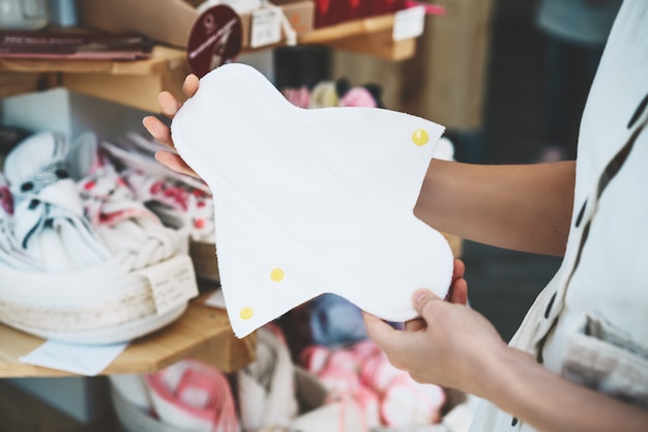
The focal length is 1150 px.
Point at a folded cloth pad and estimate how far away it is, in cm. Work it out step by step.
Location: (312, 200)
Edges: (183, 105), (444, 295)
Size in the image = √((444 − 183)² + (295 − 105)²) = 323 px
Physical size ≈ 27.7 cm
Depth = focal length × physical size ÷ size in the image = 1150 × 27.7 ÷ 323 = 98.6 cm
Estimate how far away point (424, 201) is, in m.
1.047
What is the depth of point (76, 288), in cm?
112.1
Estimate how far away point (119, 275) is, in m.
1.133
